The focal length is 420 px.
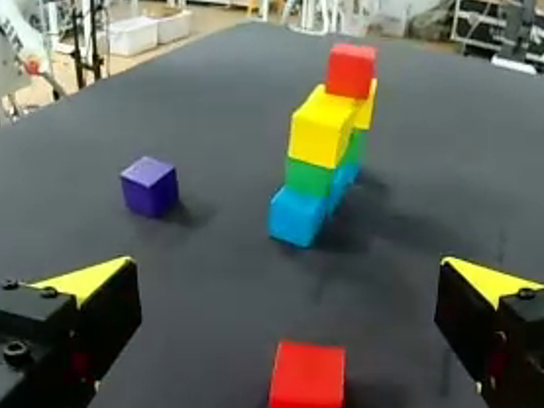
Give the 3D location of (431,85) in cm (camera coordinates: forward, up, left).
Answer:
(54.5, 16.5, -22.7)

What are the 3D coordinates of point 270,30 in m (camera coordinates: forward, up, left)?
(0.747, 0.331, 0.007)

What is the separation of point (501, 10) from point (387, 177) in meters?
3.66

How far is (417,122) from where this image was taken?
443 millimetres

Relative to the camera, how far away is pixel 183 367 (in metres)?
0.20

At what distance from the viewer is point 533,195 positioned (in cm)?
32.8

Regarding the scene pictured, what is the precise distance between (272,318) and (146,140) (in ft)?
0.77

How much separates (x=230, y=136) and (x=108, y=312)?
1.072 ft

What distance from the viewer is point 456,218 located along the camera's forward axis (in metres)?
0.31

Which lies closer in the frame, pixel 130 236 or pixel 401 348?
pixel 401 348

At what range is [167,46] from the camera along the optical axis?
3180 millimetres

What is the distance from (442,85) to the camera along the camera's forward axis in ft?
1.79

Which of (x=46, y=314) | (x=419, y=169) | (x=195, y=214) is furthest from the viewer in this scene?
(x=419, y=169)

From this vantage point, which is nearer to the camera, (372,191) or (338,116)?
(338,116)

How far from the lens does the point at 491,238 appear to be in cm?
28.5

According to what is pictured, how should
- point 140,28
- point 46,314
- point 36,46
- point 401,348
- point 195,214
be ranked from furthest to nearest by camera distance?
point 140,28
point 36,46
point 195,214
point 401,348
point 46,314

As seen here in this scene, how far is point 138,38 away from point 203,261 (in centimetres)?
314.4

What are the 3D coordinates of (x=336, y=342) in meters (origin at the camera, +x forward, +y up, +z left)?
(0.219, -0.077, -0.034)

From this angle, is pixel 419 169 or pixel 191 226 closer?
pixel 191 226

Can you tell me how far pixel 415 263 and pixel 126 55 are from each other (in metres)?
3.17

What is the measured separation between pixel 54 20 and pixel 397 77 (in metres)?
3.63

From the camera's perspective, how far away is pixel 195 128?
0.41m

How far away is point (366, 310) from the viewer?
23.7cm
